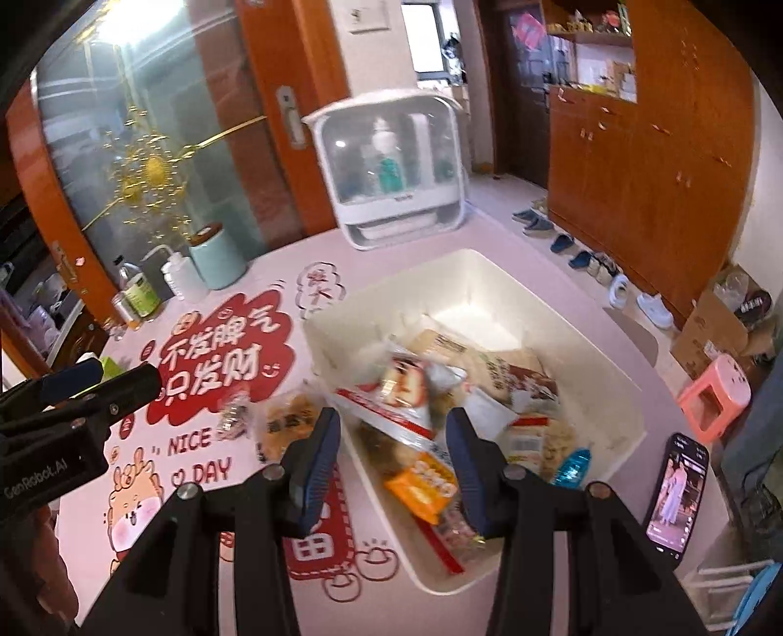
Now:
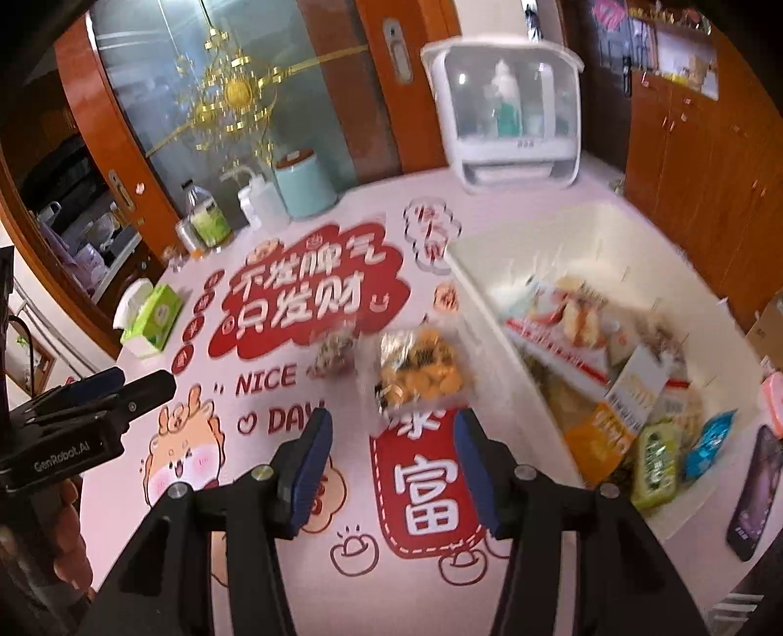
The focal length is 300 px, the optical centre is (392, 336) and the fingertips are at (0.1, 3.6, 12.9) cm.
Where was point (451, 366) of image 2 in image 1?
[312, 426]
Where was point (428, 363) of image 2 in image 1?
[295, 425]
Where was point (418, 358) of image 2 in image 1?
[287, 422]
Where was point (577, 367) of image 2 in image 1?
[400, 424]
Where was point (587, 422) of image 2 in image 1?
[407, 471]
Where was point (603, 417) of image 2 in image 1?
[424, 465]
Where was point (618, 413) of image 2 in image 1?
[443, 460]
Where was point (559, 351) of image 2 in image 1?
[382, 412]
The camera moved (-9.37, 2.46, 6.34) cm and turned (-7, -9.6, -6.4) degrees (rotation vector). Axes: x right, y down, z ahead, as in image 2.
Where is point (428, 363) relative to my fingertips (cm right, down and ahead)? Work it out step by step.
In image 1: (295, 425)
Lens distortion: too large to triangulate
Depth by eye ~ 26.4 cm
Right of the camera = (x - centre x) * depth / focal length = (428 - 392) * 26.4 / 300 = 3.2 cm
Down from the camera = (y - centre y) * depth / focal length = (363 - 336) * 26.4 / 300 = 2.4 cm
From the fingertips = (right, down, depth) - fingertips = (3.2, 2.4, 26.4) - (0.1, 3.6, 12.9) = (3.1, -1.2, 13.5) cm
If I closed now, would that point be between the fingertips? no
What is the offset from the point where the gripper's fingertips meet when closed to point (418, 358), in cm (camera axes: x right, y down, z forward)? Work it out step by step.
In image 1: (287, 422)
Lens distortion: too large to triangulate
Depth by eye ~ 26.7 cm
Right of the camera = (x - centre x) * depth / focal length = (418 - 392) * 26.7 / 300 = 2.3 cm
Down from the camera = (y - centre y) * depth / focal length = (358 - 336) * 26.7 / 300 = 2.0 cm
From the fingertips = (right, down, depth) - fingertips = (2.3, 2.0, 26.7) - (0.1, 3.6, 12.9) = (2.2, -1.6, 13.8) cm
If I closed now, would that point be between the fingertips? no
